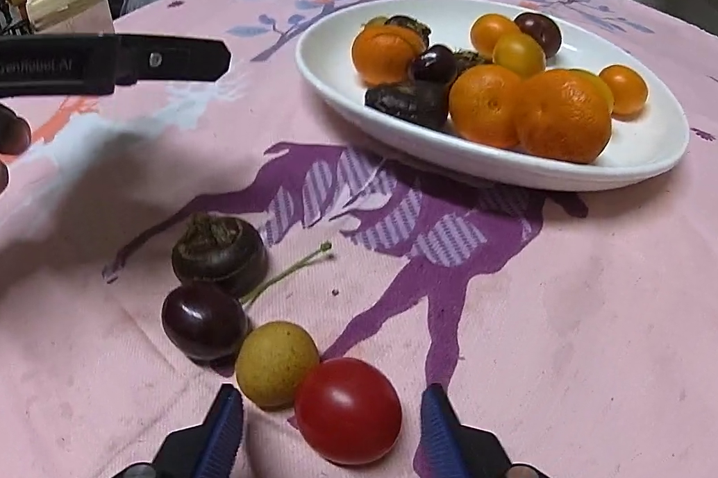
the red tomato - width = 3cm.
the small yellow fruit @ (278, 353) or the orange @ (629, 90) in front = The small yellow fruit.
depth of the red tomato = 11cm.
